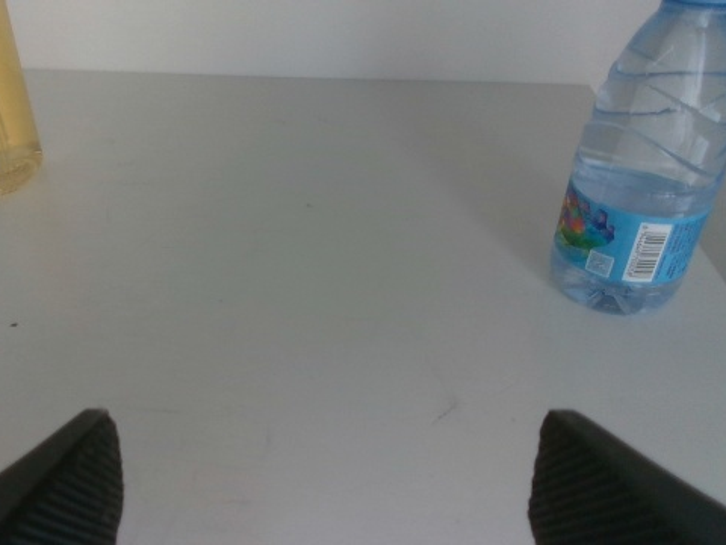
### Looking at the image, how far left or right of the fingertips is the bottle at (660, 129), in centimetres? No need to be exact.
15 cm right.

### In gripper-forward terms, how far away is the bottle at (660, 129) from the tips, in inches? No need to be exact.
8 in or so.

